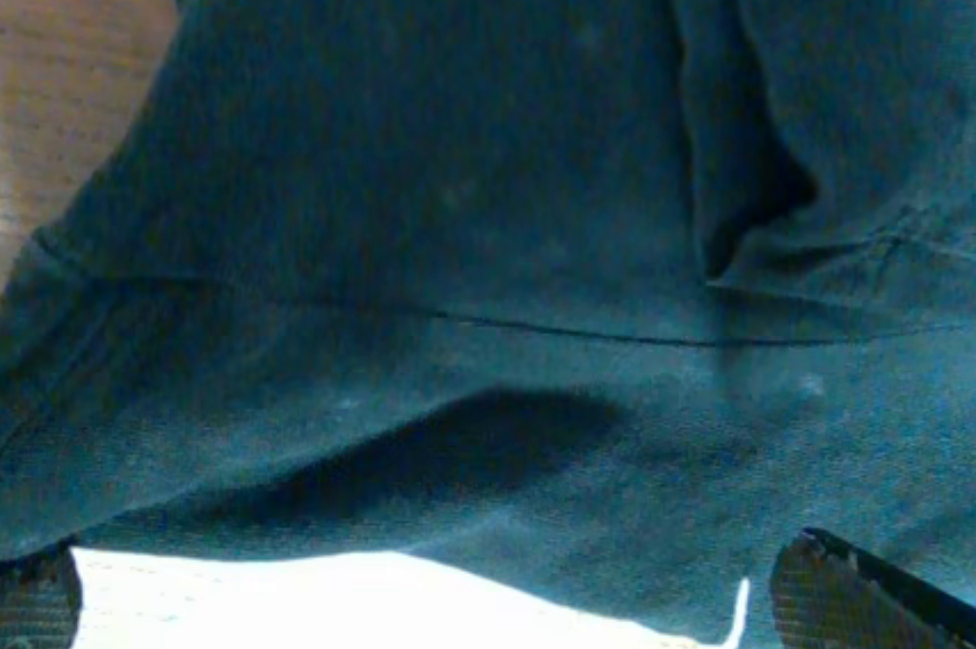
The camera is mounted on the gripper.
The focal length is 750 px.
Tell me which way, left or right, the TCP should go for the dark fabric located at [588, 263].

right

Is the dark fabric still farther away than 0.02 m along the line the tool tip is pointing? True or false?

true

In the end effector frame, what up/down move lines me up with the dark fabric in metres? A rough figure will do.

up 0.03

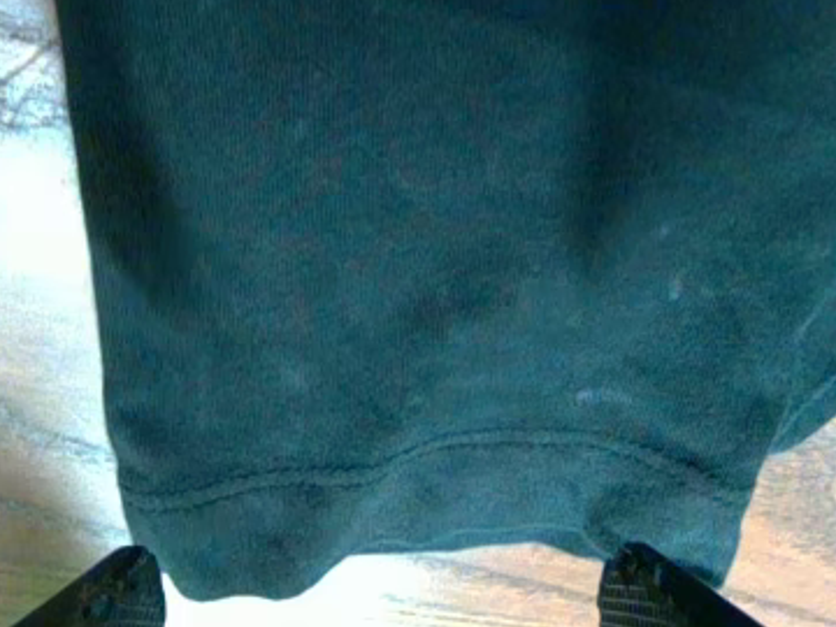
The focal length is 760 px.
Tell me which way, left or right, the TCP should go for the dark fabric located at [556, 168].

right

Is the dark fabric still farther away than 0.077 m along the line the tool tip is pointing? True or false?

false

In the end effector frame, what up/down move lines me up with the dark fabric in metres? A rough figure will do.

up 0.04

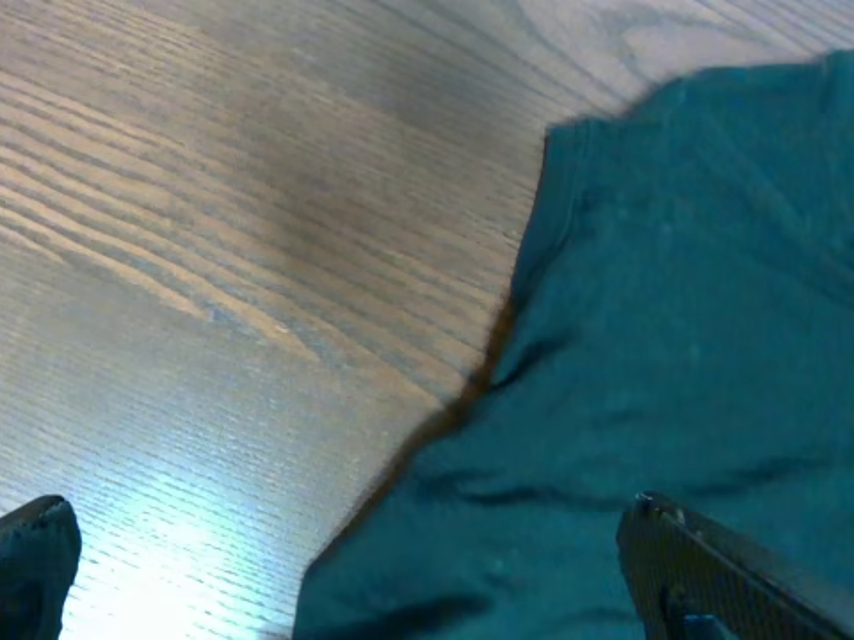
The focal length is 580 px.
Tell me which way, left or right, the TCP should go for the dark fabric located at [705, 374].

right

Is the dark fabric still farther away than 0.5 m along the line the tool tip is pointing? True or false?

false

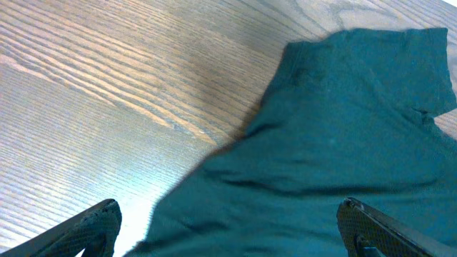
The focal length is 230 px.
Tell me which way, left or right, the TCP should go for the dark fabric located at [345, 139].

right

Is the dark fabric located at [345, 139] still farther away than 0.44 m along the line the tool tip is pointing? True or false?

false

